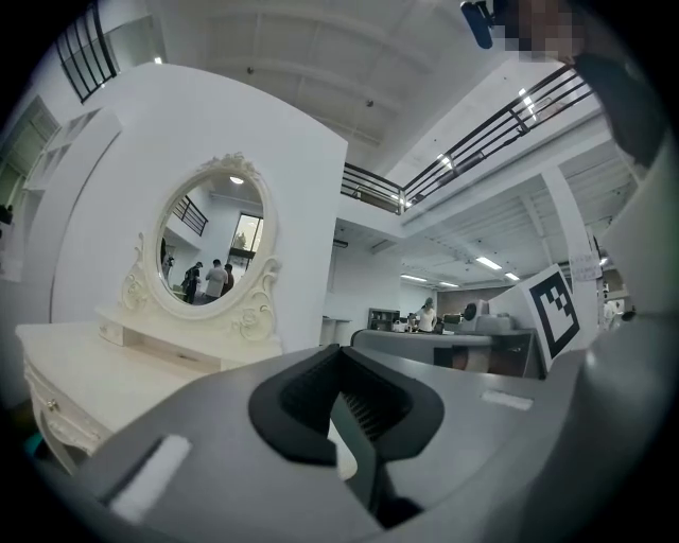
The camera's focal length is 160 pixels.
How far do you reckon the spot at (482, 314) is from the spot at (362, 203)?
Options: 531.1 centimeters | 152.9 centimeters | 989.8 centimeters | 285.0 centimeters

285.0 centimeters

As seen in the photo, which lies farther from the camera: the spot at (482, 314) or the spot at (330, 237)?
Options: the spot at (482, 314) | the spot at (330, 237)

the spot at (330, 237)

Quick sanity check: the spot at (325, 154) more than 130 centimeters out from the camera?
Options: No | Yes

No

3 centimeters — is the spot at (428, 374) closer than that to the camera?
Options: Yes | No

No

